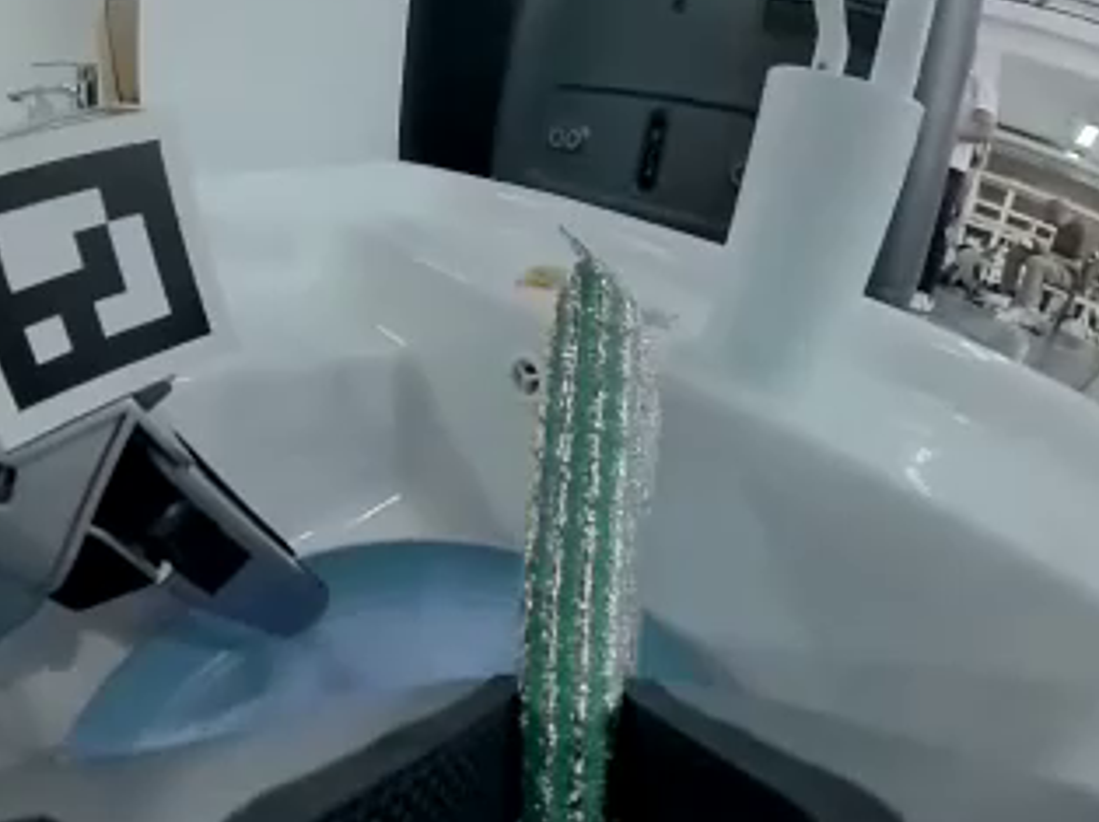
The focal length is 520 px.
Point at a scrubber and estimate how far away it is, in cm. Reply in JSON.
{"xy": [582, 571], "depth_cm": 9.9}
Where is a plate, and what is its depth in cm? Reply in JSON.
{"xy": [418, 624], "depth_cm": 22.4}
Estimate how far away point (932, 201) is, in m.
0.476
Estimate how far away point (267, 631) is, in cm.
18.8
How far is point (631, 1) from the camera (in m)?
0.488
